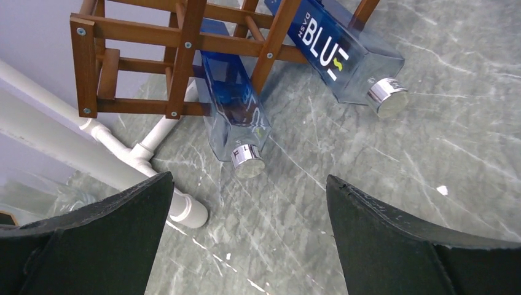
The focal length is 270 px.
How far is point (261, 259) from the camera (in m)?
0.303
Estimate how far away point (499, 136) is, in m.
0.261
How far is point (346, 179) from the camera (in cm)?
30.7
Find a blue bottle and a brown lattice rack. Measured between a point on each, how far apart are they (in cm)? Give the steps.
Blue bottle: at (357, 62), depth ≈ 25.4 cm
Brown lattice rack: at (94, 73), depth ≈ 30.0 cm
Difference in the image plane ≈ 28.2 cm
Depth difference = 30.0 - 25.4 = 4.6 cm
Total distance = sqrt(difference in the image plane^2 + depth difference^2) = sqrt(28.2^2 + 4.6^2) = 28.6 cm
